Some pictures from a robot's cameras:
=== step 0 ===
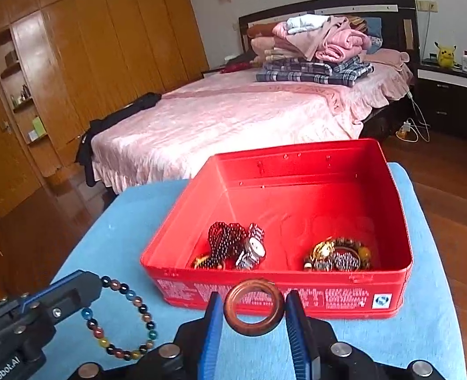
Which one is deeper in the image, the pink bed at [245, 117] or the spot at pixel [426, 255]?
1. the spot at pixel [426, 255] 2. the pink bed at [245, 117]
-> 2
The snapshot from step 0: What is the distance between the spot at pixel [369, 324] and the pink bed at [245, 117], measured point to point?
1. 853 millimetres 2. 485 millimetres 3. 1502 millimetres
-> 1
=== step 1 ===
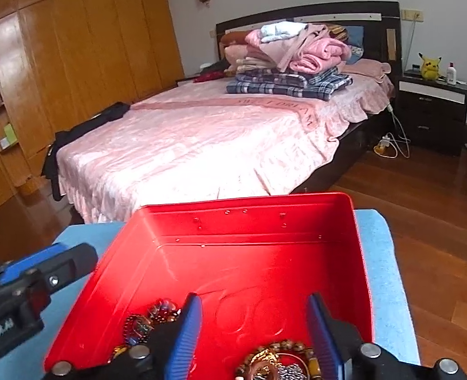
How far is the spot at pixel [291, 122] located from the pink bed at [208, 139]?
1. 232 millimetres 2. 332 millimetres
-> 2
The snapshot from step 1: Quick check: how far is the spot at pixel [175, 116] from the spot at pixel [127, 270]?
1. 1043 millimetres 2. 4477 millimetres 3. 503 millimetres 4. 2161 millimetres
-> 1
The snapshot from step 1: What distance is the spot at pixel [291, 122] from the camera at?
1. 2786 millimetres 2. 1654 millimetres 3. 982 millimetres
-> 3
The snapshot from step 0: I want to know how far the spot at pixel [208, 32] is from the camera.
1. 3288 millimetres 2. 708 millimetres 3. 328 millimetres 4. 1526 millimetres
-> 1
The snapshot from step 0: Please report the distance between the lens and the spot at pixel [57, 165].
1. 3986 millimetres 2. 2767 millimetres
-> 2
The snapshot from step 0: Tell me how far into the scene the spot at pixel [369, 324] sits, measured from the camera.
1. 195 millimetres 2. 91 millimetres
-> 1
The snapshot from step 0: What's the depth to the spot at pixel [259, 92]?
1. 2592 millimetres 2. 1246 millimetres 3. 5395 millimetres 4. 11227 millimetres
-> 2
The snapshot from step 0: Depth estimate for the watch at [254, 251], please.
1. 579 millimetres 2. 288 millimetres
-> 2
